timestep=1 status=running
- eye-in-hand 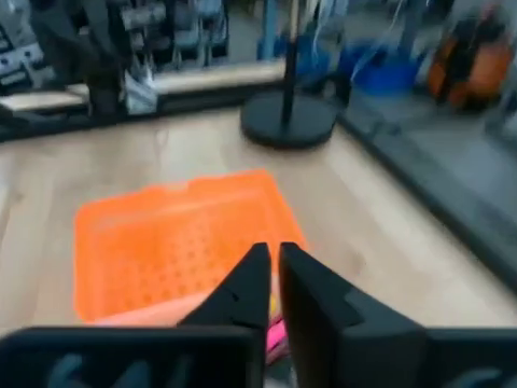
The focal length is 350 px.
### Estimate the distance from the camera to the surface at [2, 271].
34.7 cm

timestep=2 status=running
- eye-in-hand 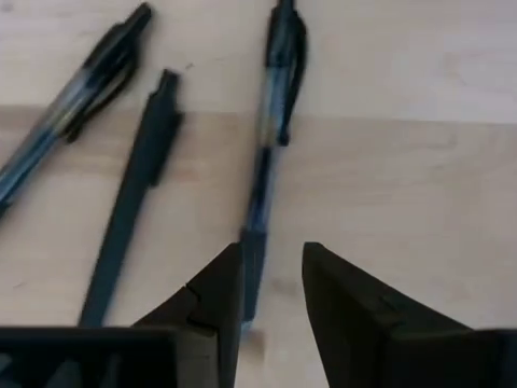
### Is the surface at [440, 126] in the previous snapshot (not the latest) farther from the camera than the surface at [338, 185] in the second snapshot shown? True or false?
True

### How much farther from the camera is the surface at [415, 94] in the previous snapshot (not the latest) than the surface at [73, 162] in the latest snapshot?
233.4 cm

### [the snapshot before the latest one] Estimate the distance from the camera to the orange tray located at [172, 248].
36.4 cm

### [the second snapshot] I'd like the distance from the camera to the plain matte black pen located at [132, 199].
11.9 cm

